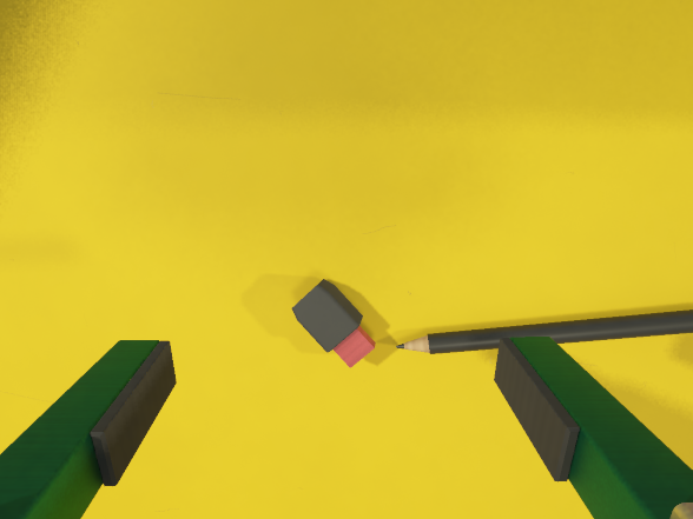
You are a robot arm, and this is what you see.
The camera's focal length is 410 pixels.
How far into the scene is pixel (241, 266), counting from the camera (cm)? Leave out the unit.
21.4
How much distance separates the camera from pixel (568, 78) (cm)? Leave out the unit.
17.8
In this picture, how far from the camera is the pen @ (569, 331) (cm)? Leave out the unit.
18.5
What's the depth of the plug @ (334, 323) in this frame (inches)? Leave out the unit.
7.6
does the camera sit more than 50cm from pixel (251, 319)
No
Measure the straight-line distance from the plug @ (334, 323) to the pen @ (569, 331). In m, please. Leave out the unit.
0.104
